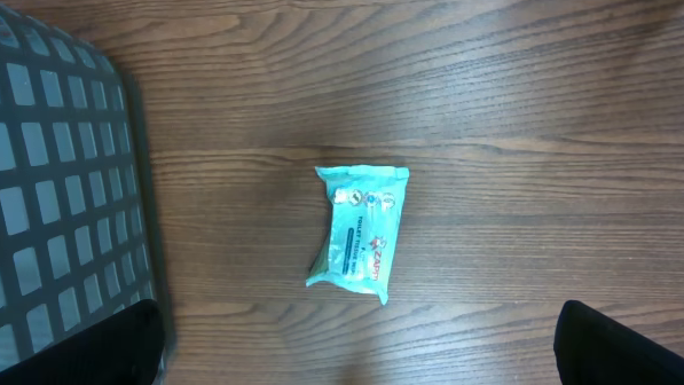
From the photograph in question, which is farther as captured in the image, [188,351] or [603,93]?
[188,351]

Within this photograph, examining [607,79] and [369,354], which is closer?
[607,79]

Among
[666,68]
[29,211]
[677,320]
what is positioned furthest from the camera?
[677,320]

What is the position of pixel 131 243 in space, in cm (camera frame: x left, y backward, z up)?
(18.1, -32.4, -4.4)

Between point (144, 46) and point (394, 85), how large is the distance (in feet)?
0.785

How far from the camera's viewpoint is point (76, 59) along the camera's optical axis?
27.5 cm

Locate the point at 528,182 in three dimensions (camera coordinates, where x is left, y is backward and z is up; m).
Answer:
(-0.173, -0.337, 0.009)

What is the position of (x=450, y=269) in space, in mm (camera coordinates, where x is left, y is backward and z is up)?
(-107, -361, -76)

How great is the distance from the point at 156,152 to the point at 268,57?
0.147 meters

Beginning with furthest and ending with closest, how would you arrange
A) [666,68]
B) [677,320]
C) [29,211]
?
[677,320] > [666,68] > [29,211]

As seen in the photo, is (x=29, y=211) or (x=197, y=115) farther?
(x=197, y=115)

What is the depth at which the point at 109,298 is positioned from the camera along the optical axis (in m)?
0.289

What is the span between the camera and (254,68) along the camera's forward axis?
347 mm

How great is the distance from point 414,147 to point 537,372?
0.864 feet

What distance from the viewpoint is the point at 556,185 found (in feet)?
1.097

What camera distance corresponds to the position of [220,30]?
345mm

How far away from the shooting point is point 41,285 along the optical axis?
228mm

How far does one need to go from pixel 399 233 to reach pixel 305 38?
0.660 feet

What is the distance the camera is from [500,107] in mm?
328

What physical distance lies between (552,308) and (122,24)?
496 millimetres

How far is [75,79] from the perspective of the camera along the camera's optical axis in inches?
10.57

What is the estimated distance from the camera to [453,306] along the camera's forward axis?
0.368 metres

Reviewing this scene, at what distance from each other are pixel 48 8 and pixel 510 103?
17.41 inches
